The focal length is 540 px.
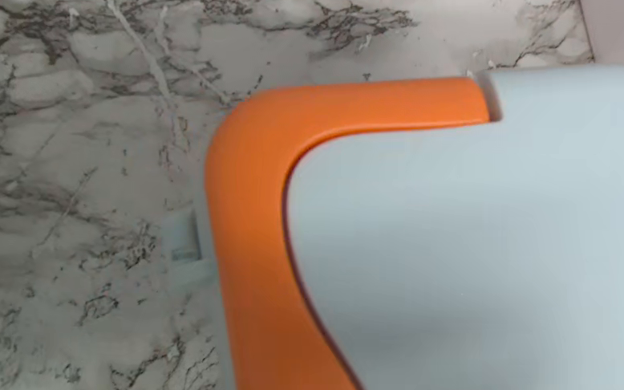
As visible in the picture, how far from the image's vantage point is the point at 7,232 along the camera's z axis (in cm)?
27.3

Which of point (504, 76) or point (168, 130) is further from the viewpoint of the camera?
point (168, 130)

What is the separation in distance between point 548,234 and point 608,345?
0.115ft

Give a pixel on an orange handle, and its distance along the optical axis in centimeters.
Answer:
(278, 302), 13.4 centimeters

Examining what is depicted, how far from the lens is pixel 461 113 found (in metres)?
0.152

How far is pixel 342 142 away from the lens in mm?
146

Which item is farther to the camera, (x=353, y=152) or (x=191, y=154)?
(x=191, y=154)

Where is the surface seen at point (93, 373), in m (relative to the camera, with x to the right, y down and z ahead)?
(-0.089, 0.073, 0.261)

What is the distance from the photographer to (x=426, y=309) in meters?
0.141

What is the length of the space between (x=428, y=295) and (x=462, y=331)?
0.043ft

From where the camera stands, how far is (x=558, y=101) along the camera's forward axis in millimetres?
151

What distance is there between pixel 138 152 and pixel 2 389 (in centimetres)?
10.8

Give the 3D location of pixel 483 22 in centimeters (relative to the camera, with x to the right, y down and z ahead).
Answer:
(11.3, -10.5, 33.5)

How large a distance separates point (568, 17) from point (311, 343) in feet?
1.031

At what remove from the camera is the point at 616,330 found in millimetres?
142

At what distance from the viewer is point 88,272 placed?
0.272 meters

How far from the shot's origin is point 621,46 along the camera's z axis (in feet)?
1.020

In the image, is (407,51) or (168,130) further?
(407,51)
